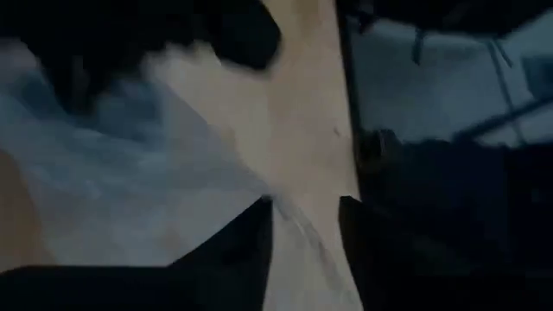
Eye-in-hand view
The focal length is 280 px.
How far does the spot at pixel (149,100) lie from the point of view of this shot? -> 292 mm
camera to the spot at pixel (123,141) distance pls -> 271 mm
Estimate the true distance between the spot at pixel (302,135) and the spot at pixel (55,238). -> 265 mm
